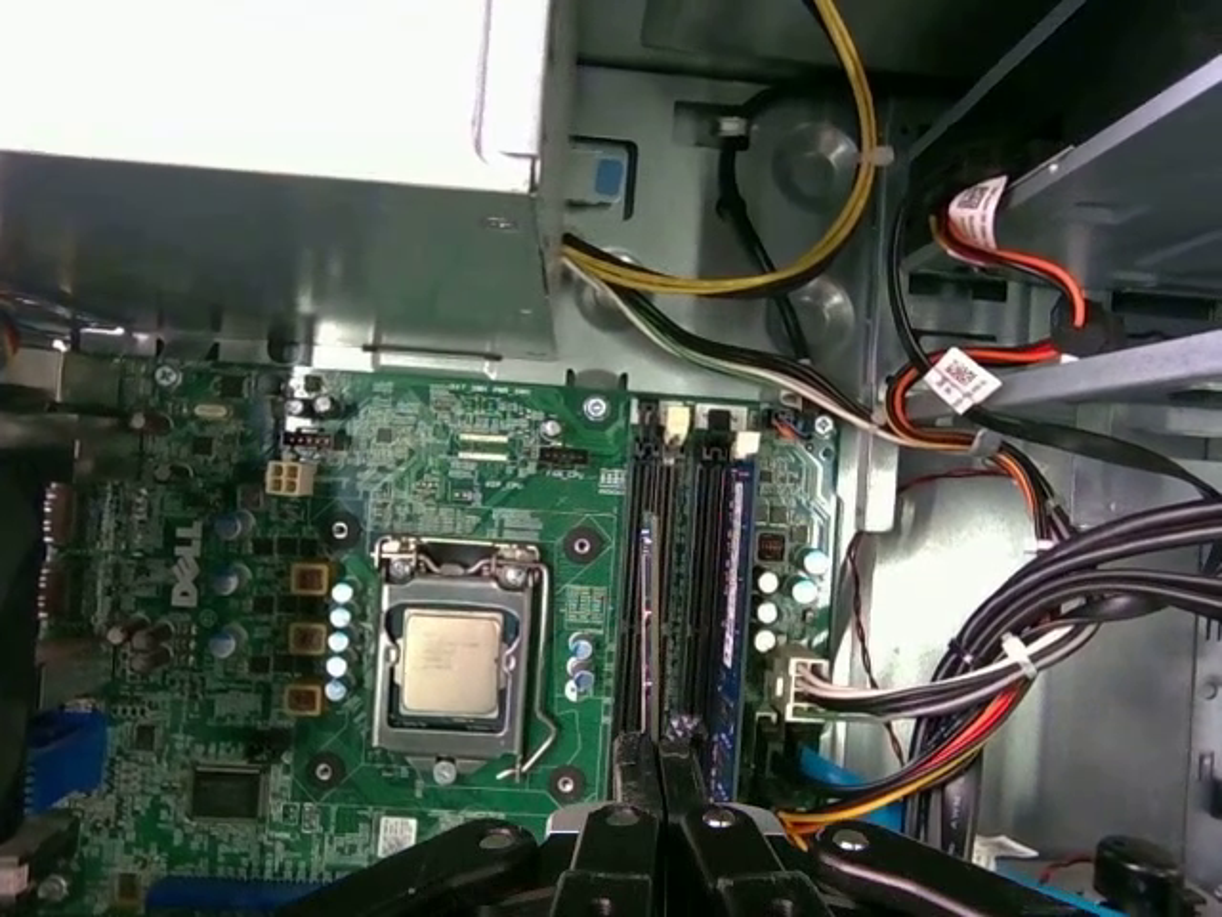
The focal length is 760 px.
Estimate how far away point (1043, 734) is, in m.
0.266
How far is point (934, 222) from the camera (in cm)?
20.8
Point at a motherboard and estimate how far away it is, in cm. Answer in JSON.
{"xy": [388, 600], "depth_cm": 23.0}
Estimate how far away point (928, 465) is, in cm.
25.8
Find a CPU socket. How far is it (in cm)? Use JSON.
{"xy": [461, 600], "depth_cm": 23.1}
